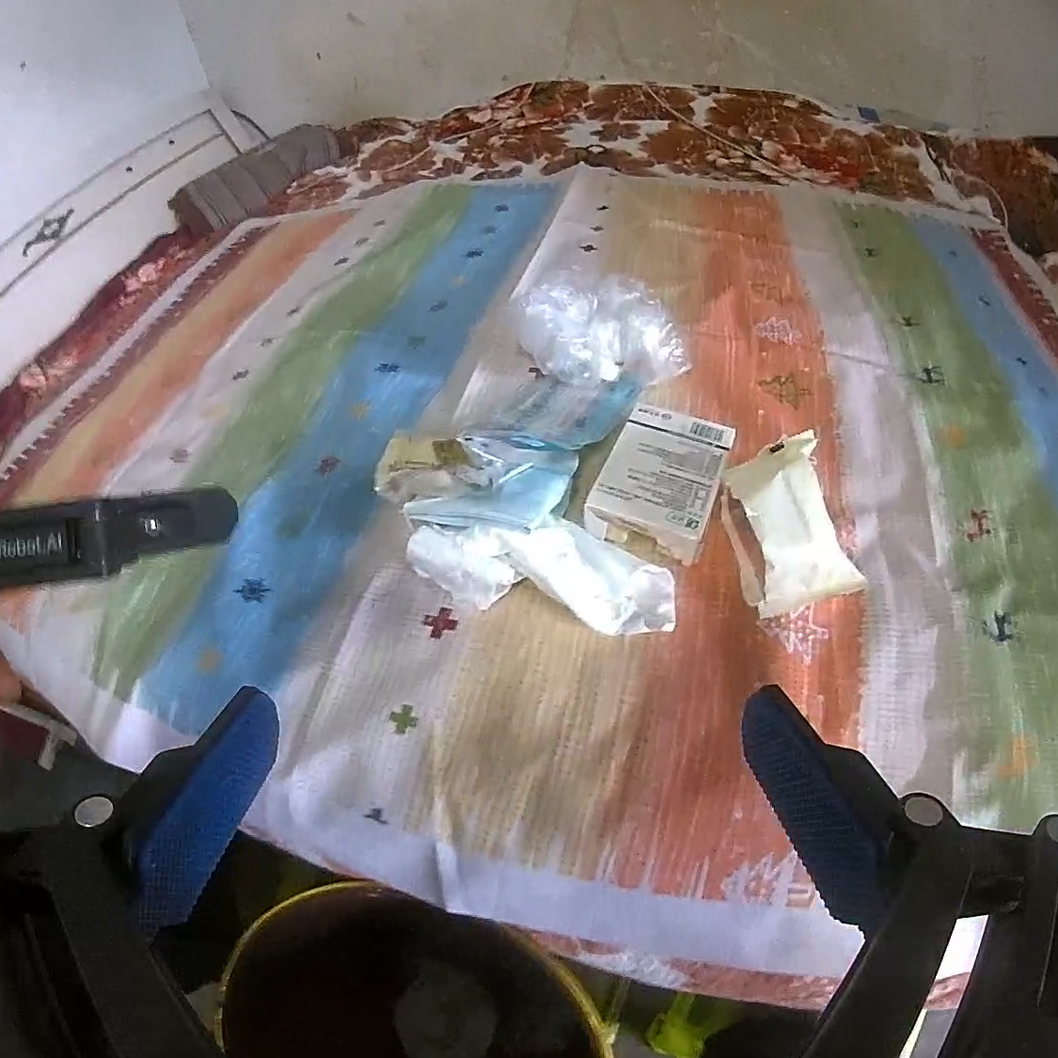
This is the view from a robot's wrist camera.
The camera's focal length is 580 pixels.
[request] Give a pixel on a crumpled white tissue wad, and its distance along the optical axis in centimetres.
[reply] <591, 588>, 30.5 centimeters
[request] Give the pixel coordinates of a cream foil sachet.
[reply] <793, 541>
